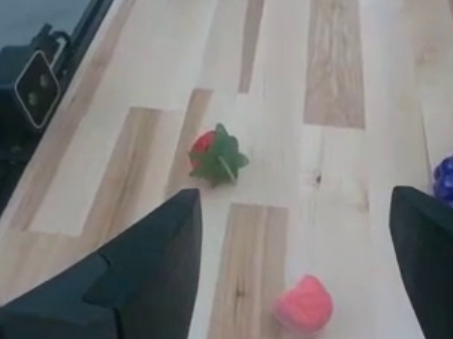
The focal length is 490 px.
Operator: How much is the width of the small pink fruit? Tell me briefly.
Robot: That'd be about 0.027 meters.
